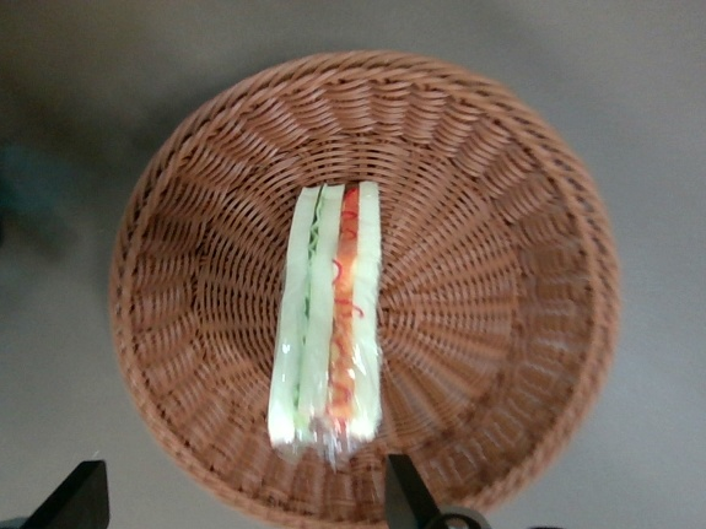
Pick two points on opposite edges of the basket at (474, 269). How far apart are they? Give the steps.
Physical size ~ 29.9 cm
Opposite edges: (119, 360), (606, 225)
Size in pixels = sqrt((606 - 119)**2 + (360 - 225)**2) = 505 px
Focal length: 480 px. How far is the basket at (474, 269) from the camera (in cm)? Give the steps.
Distance = focal length * physical size / size in pixels = 480 * 29.9 / 505 = 28.4 cm
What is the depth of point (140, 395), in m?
0.298
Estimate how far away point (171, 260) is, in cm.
30.3
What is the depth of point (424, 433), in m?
0.330
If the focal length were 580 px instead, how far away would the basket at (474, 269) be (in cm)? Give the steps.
Distance = focal length * physical size / size in pixels = 580 * 29.9 / 505 = 34.3 cm
